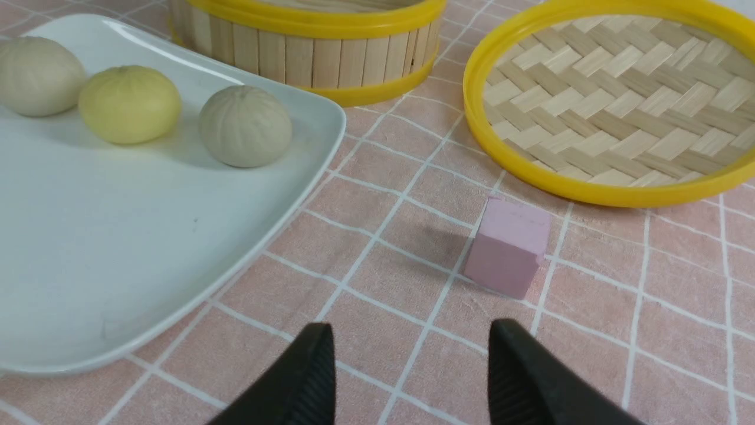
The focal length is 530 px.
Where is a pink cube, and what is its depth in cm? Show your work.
Location: (509, 245)
Endpoints: (494, 290), (524, 205)
Span in the image = √((524 - 494)² + (290 - 205)²) = 90 px
Real span ≈ 4.8 cm
Distance = focal length × real span / span in the image = 530 × 4.8 / 90 = 28.3 cm
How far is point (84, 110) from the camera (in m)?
0.31
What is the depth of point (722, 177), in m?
0.32
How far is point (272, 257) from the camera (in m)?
0.28
